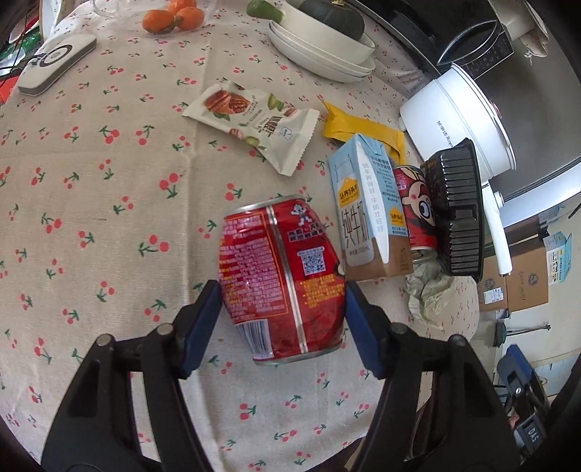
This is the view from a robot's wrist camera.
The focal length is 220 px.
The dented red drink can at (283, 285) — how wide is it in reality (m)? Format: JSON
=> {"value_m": 0.059}
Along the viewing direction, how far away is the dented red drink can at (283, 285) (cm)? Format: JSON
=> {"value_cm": 9.9}
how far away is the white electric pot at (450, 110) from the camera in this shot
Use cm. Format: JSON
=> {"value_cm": 24.3}
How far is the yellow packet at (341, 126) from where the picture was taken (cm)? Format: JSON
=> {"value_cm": 21.2}
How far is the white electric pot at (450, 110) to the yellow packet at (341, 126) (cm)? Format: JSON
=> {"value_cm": 22.7}
